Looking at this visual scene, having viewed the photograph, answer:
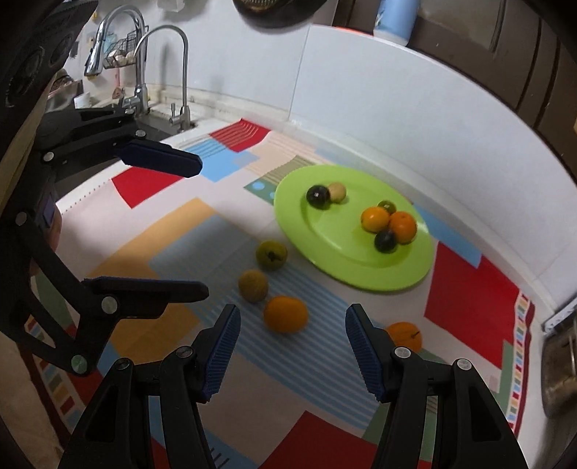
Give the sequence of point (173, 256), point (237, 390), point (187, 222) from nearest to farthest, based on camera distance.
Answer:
point (237, 390) → point (173, 256) → point (187, 222)

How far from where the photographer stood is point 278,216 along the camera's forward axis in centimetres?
24.1

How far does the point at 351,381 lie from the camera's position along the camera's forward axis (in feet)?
0.50

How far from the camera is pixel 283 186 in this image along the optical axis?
282mm

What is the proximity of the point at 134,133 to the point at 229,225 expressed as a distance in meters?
0.15

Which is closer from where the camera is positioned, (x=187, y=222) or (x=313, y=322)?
(x=313, y=322)

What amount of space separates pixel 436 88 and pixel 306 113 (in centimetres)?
23.3

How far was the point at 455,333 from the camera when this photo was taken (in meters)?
0.19

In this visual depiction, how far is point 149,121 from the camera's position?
1.600 ft

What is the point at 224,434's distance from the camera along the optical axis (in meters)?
0.11

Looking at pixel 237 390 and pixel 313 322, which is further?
pixel 313 322

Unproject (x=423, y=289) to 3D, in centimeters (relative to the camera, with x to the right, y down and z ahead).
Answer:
(16.4, 6.4, 23.2)

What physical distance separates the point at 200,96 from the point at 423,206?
1.864ft

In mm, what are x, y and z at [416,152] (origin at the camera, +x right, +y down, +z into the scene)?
(199, -133, 296)

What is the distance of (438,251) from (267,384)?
29.2 cm

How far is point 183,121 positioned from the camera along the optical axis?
0.42 meters

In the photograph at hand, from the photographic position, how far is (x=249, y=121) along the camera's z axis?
16.82 inches

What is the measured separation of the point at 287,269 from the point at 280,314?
0.06m

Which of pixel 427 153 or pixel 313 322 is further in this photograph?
pixel 427 153

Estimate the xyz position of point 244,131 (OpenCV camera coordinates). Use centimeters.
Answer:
(-8.7, -20.6, 40.9)

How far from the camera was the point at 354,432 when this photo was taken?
121 mm

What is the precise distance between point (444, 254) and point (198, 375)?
0.34 m

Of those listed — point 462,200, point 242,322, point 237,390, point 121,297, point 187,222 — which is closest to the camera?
point 121,297
